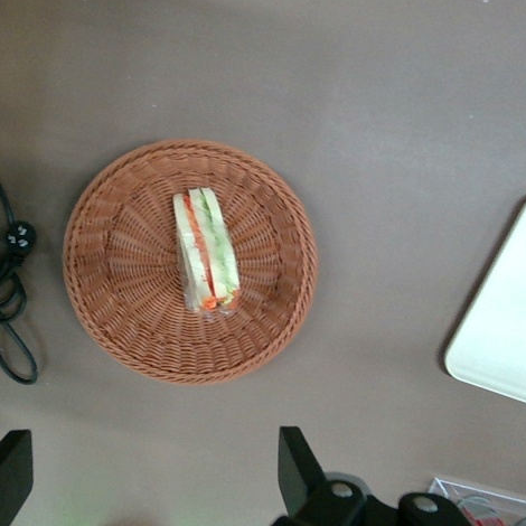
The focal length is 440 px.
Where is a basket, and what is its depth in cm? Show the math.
Position in the image: (114, 274)
Edges: (63, 261), (316, 261)
Span in the image = 316 - 63 = 253 px
True span ≈ 29.5 cm
Depth = focal length * true span / span in the image = 440 * 29.5 / 253 = 51.3 cm
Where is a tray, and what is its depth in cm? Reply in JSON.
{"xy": [522, 301], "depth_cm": 56.0}
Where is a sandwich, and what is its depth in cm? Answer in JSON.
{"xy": [207, 264], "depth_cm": 45.5}
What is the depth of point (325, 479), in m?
0.11
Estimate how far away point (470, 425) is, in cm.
60.6
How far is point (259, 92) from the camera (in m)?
0.51
